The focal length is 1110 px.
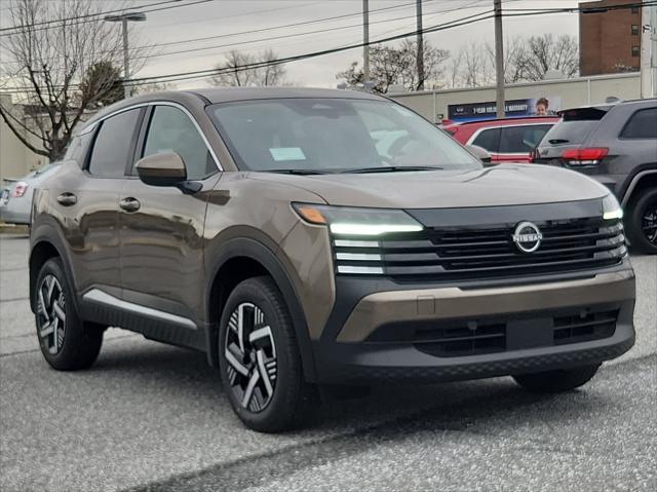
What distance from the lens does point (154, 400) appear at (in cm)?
594

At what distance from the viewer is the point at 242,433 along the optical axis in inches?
198

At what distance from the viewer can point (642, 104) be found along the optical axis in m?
13.1

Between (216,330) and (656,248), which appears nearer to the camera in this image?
(216,330)

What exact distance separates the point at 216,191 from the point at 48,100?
1403 inches

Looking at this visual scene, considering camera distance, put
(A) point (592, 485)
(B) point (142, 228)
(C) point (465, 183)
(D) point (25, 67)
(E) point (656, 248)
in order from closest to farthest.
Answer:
(A) point (592, 485) < (C) point (465, 183) < (B) point (142, 228) < (E) point (656, 248) < (D) point (25, 67)

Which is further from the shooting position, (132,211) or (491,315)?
(132,211)

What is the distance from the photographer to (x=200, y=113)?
577 centimetres

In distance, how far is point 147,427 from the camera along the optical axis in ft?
17.2

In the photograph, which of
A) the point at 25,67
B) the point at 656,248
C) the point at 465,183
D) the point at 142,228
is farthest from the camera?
the point at 25,67

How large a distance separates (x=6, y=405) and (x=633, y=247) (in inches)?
362

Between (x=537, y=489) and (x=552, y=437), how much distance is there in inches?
30.1

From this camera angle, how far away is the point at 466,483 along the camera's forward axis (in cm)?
408

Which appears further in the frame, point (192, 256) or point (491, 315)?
point (192, 256)

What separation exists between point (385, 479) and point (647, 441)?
1.18m

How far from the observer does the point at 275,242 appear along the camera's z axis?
482 centimetres

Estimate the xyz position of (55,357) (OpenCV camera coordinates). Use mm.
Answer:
(-1696, 696, 6883)

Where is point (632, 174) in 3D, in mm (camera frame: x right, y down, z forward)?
(3549, -838, 12898)

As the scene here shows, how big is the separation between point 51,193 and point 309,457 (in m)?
3.22

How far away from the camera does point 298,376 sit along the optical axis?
4.75 metres

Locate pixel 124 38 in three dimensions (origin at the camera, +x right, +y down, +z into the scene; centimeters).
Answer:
(-758, -772, 4116)

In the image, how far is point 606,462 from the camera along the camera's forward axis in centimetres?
427

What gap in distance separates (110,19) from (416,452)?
38.2 m
